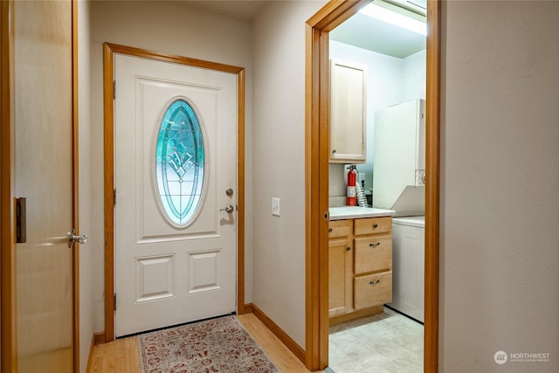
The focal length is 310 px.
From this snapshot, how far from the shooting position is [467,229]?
1.03m

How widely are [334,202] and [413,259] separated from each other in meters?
0.87

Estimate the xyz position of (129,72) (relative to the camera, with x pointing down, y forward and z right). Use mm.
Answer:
(-837, 2266, -1104)

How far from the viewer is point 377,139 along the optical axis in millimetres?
3068

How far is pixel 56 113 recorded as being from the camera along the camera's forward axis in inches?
38.0

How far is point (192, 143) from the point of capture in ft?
8.18

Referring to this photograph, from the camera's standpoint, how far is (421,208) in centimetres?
306

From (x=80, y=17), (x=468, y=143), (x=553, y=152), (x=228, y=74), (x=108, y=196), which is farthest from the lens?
(x=228, y=74)

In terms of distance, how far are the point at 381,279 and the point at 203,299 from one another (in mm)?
1511

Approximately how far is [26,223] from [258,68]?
7.38 feet

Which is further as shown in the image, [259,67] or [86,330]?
[259,67]

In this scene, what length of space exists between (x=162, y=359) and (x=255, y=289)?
90 cm

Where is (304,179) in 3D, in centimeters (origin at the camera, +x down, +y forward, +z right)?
(-4, 195, 16)

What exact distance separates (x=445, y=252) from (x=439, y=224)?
100 millimetres

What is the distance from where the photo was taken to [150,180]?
2.35 meters

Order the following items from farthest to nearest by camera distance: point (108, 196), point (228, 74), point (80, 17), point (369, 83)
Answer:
1. point (369, 83)
2. point (228, 74)
3. point (108, 196)
4. point (80, 17)

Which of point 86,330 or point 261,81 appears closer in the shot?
point 86,330

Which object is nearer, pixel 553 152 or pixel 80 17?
pixel 553 152

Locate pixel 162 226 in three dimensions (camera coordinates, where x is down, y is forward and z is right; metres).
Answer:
(0.31, 2.39, -0.91)

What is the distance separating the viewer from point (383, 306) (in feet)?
9.45

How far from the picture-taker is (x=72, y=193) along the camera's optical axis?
1250 millimetres

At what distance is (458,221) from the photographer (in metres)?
1.06

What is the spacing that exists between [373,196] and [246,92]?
5.20 ft
